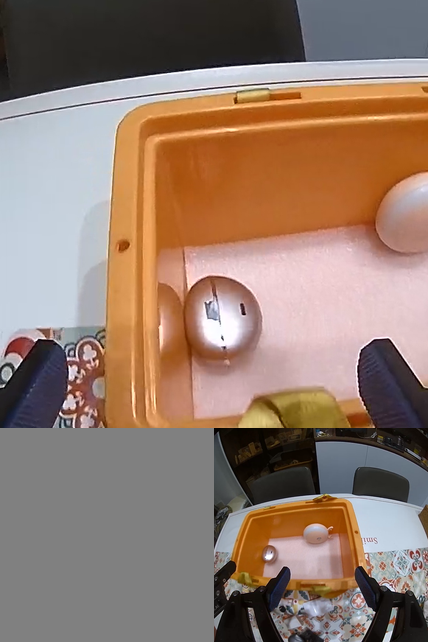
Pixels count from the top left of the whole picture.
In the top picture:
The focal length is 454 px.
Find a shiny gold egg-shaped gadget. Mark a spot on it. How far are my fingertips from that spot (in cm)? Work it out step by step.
Where the fingertips would meet: at (212, 345), depth ≈ 13.1 cm
Shiny gold egg-shaped gadget: at (222, 325), depth ≈ 28.9 cm
Ahead = object depth − fingertip depth = 28.9 − 13.1 = 15.8 cm
Right of the fingertips ≈ 0.7 cm
Down from the fingertips ≈ 2.8 cm
Total distance = √(ahead² + right² + down²) = √(15.8² + 0.7² + 2.8²) = 16.1 cm
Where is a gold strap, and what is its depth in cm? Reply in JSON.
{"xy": [292, 426], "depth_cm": 15.1}
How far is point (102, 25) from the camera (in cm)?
51.1
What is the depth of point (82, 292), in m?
0.358
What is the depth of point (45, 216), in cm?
40.5
